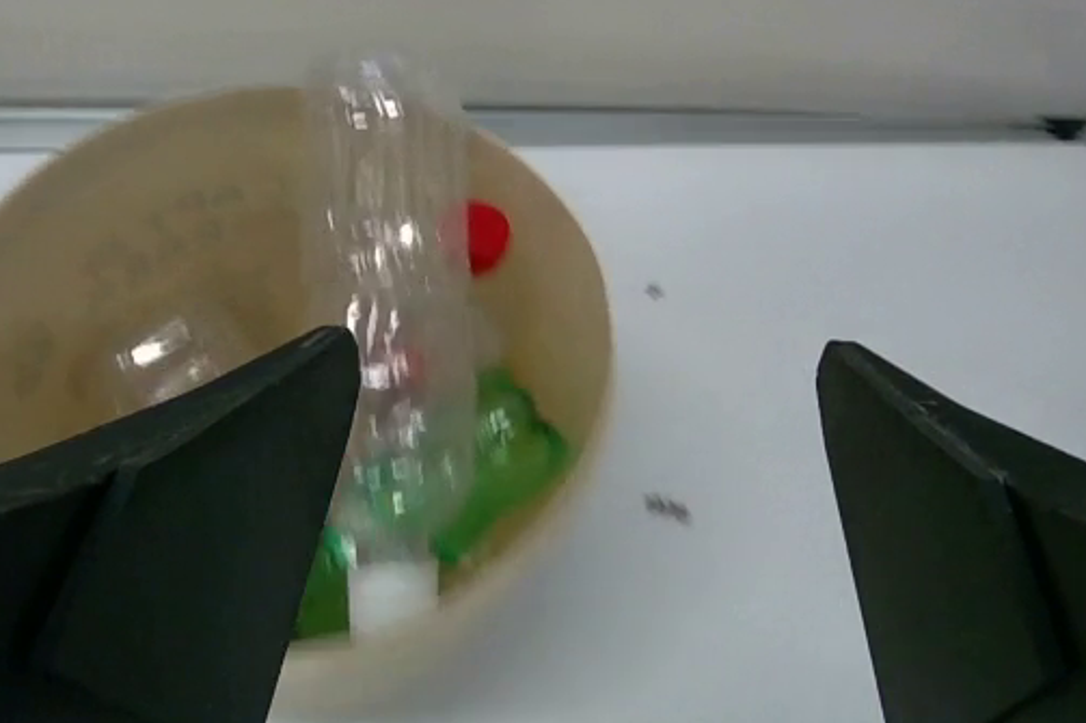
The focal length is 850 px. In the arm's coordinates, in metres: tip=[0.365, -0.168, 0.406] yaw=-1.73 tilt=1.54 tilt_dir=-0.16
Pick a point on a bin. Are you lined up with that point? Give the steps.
Bin: at (78, 273)
Where the gripper would land if lowered straight down: (481, 597)
Gap right in the picture ≈ -0.177 m
Gap up in the picture ≈ 0.129 m
Picture right, in the arm's axes = (cos(yaw), sin(yaw)) = (cos(-1.73), sin(-1.73)) = (-0.159, -0.987)
Picture up, in the arm's axes = (-sin(yaw), cos(yaw)) = (0.987, -0.159)
Move = gap right * picture right + gap up * picture up = -0.177 * (-0.159, -0.987) + 0.129 * (0.987, -0.159) = (0.155, 0.154) m
New position = tip + move = (0.365, -0.168) + (0.155, 0.154) = (0.520, -0.014) m
Length of the move = sqrt(0.155^2 + 0.154^2) = 0.218 m
Lined up (within 0.02 m)? 0.218 >= 0.02, so no
